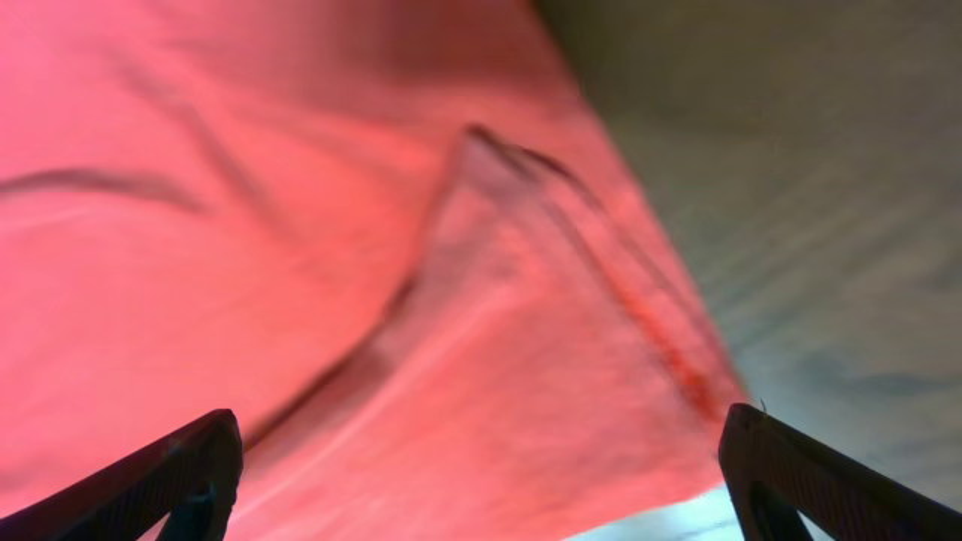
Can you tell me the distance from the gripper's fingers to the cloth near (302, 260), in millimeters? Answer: ~137 millimeters
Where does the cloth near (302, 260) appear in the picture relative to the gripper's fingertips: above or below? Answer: above
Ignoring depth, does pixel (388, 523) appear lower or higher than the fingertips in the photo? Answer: lower
